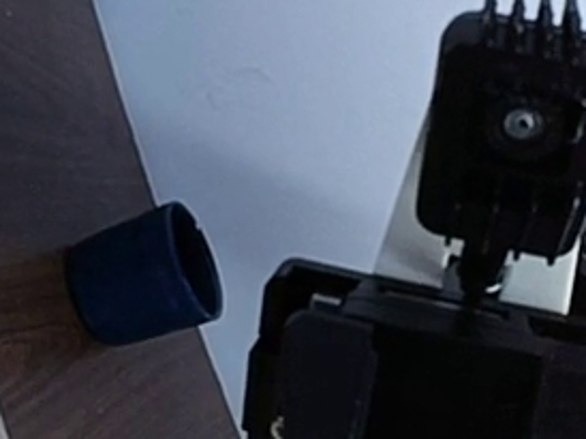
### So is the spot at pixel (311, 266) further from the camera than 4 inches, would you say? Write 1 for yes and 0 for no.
1

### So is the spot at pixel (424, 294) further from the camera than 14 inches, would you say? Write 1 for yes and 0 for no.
0

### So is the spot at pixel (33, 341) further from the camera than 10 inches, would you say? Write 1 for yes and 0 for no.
1

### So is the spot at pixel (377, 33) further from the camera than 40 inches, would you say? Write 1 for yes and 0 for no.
0

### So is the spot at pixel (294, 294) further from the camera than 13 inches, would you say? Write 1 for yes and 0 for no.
0

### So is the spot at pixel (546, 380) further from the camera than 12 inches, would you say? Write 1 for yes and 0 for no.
0

